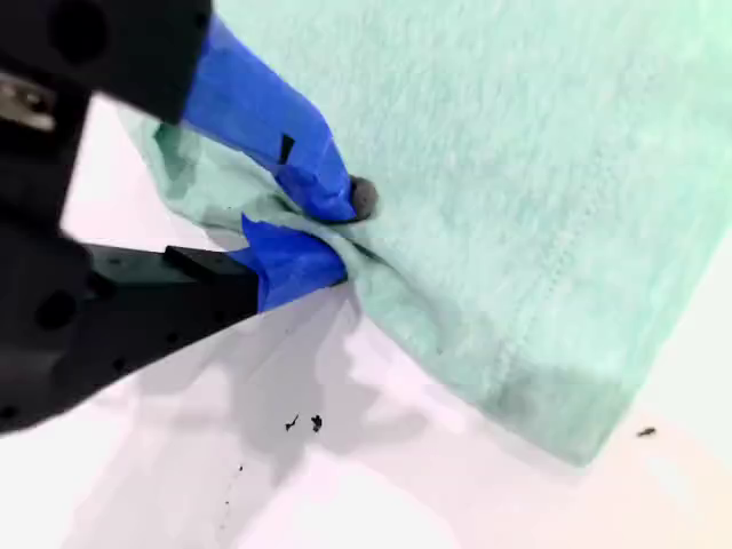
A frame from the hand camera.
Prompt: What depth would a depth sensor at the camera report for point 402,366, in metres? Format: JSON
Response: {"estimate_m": 0.130}

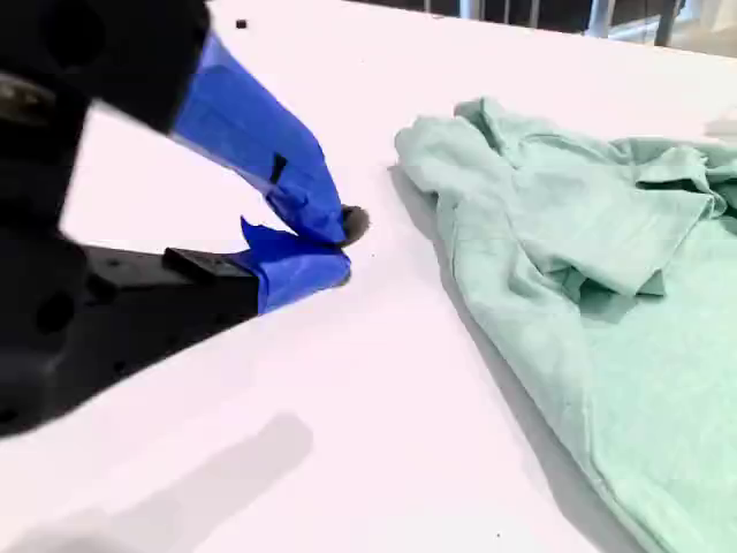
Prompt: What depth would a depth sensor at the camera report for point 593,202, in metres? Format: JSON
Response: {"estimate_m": 0.214}

